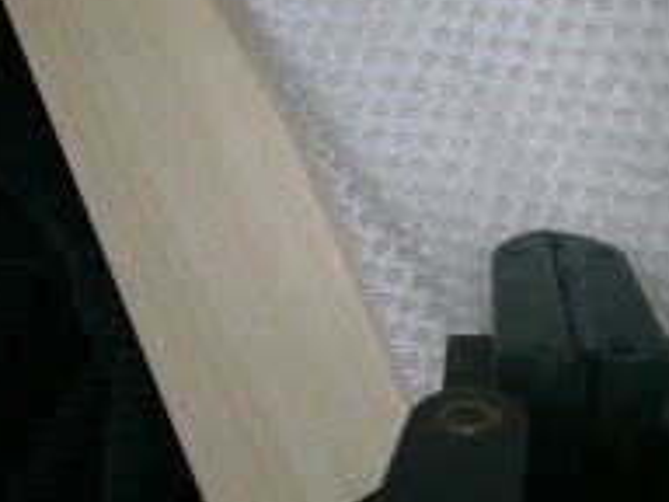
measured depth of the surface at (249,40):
137 millimeters
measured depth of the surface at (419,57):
121 millimeters
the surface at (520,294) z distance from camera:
80 millimeters
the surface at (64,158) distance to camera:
149 millimeters
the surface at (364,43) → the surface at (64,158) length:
60 millimeters
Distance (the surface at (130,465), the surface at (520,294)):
87 millimeters
